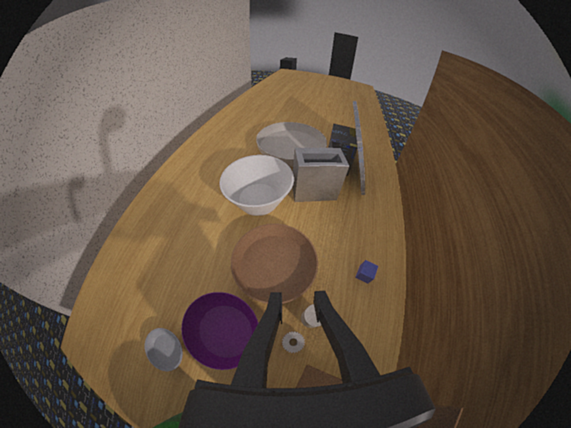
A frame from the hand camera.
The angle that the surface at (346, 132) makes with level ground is 0 degrees.
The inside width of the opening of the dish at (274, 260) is 10.6 centimetres.
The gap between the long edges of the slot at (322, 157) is 2.2 centimetres.
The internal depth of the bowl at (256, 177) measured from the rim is 4.6 centimetres.
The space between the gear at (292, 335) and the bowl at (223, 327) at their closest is 2.7 centimetres.
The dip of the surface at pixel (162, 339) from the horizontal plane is 1 degree.
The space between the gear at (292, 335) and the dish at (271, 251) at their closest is 3.6 centimetres.
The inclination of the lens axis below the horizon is 54 degrees.
